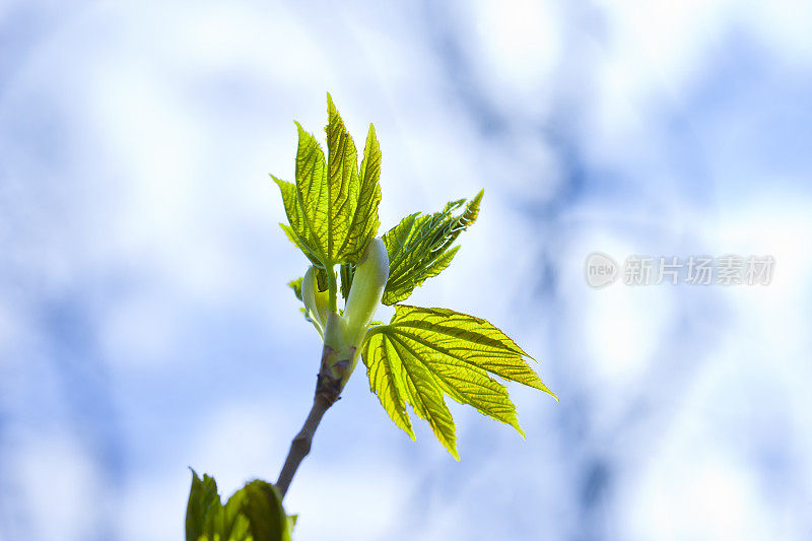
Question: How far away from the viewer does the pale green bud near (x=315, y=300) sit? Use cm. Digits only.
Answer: 23.0

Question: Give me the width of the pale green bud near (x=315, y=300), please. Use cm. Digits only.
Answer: 0.6

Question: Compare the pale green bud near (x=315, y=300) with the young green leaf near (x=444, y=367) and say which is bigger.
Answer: young green leaf

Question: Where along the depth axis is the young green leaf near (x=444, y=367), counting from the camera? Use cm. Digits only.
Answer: 24.1

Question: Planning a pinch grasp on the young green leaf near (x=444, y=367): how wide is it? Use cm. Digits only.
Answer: 3.2

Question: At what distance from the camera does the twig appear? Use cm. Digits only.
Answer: 18.6

